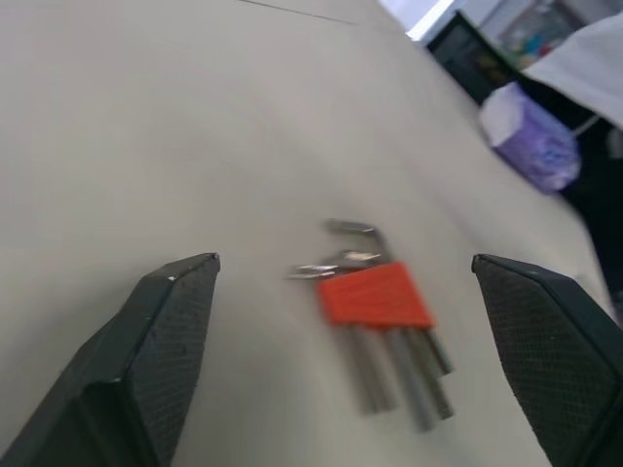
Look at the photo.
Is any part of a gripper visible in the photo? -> Yes, two dark gripper fingers can be seen at the bottom.
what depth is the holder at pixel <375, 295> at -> about 15 centimeters
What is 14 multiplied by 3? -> 14 multiplied by 3 is 42.
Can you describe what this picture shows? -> A gripper with two dark, ridged fingers is above a pale surface with a set of metal hex keys in a red holder, and a purple and white package is in the background.
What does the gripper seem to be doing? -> It seems to be reaching to pick up something from the table.
